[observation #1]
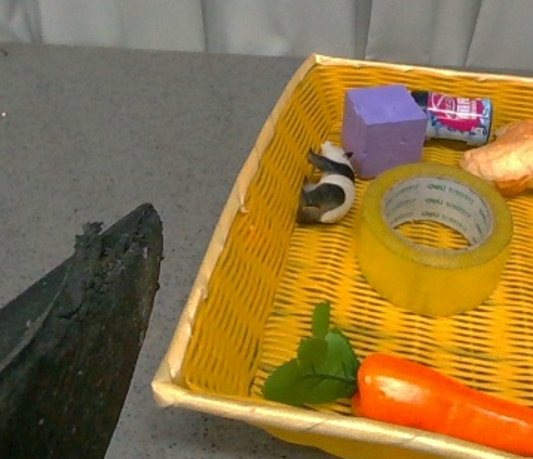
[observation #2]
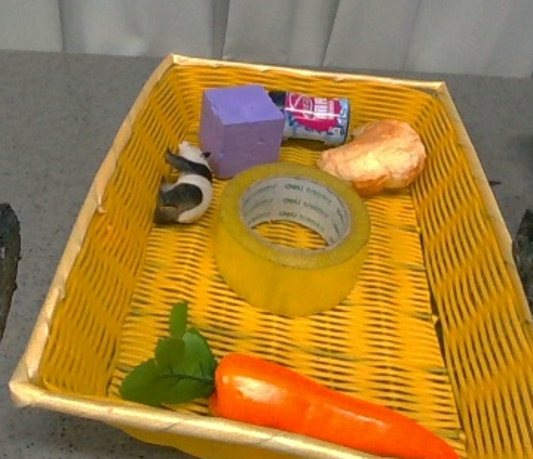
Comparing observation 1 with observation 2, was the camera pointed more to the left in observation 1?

Yes.

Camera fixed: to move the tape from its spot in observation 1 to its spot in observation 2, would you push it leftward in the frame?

Yes.

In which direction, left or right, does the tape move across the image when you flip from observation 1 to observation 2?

Left.

